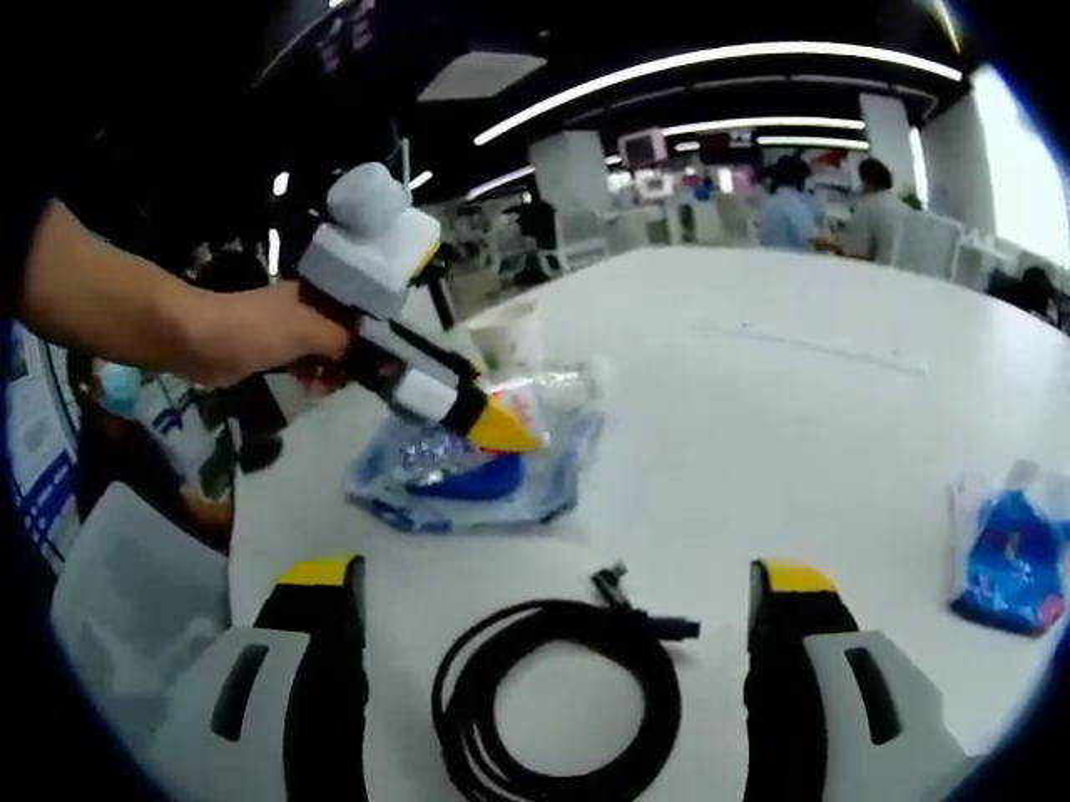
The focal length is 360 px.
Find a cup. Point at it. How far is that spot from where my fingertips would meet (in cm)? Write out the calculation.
Where the fingertips would meet: at (580, 550), depth ≈ 12.8 cm
Cup: at (507, 335), depth ≈ 30.8 cm
Ahead = object depth - fingertip depth = 30.8 - 12.8 = 18.0 cm
Right of the fingertips ≈ -5.0 cm
Down from the fingertips ≈ -11.9 cm
Distance = √(ahead² + right² + down²) = √(18.0² + (-5.0)² + (-11.9)²) = 22.1 cm
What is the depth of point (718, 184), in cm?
253.1
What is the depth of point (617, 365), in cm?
36.4
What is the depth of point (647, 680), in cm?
11.0
